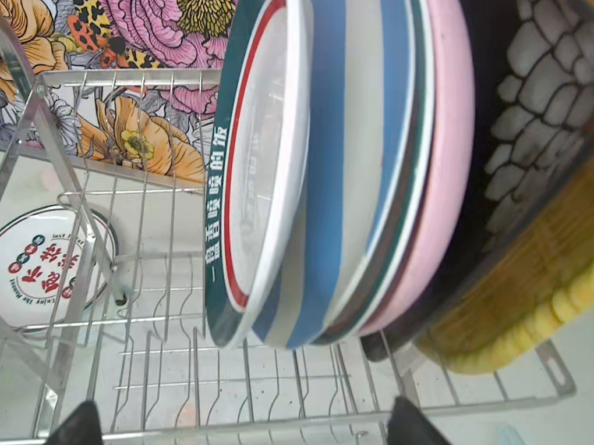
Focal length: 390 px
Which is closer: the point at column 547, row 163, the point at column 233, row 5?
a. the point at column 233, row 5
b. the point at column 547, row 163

b. the point at column 547, row 163

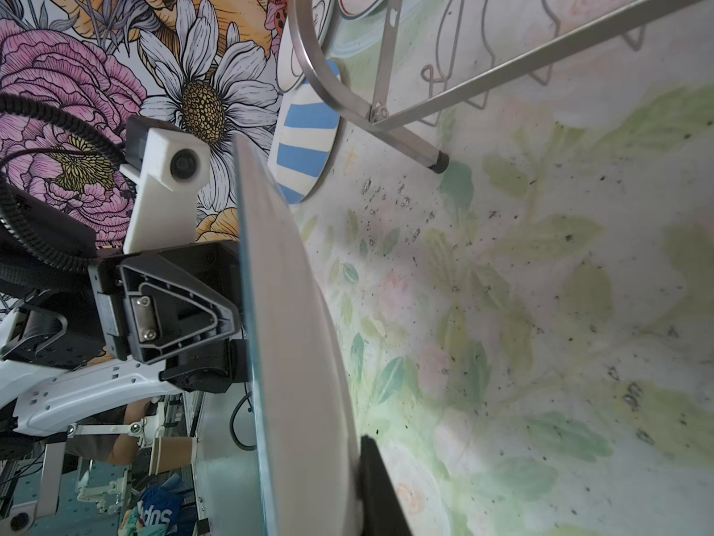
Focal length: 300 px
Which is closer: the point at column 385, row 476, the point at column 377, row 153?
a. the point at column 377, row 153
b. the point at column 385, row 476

b. the point at column 385, row 476

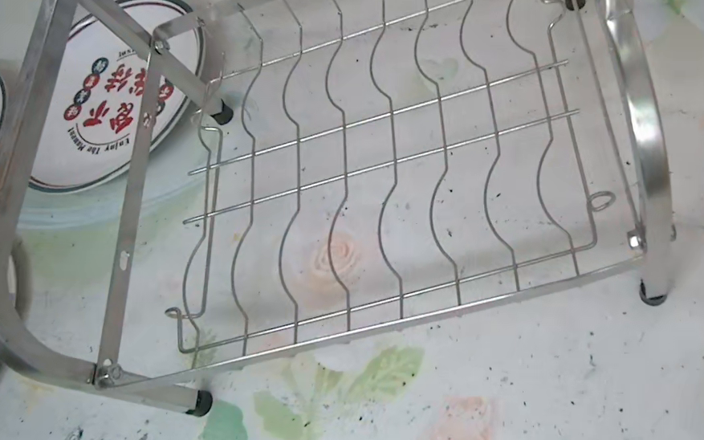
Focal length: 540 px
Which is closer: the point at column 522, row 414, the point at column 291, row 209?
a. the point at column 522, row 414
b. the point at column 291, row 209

a. the point at column 522, row 414

